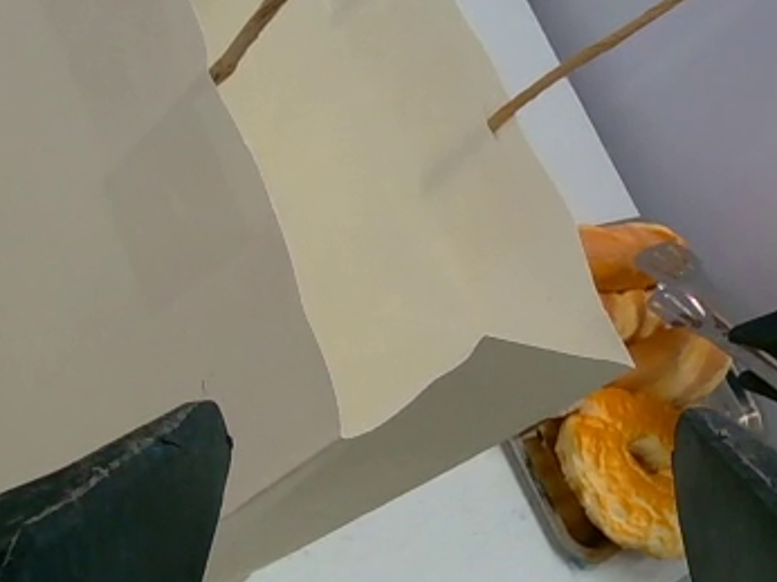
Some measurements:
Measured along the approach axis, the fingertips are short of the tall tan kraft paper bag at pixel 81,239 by 0.090 metres.
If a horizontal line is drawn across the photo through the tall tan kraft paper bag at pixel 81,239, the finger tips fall below it.
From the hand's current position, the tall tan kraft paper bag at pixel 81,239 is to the left.
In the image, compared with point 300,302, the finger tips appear lower.
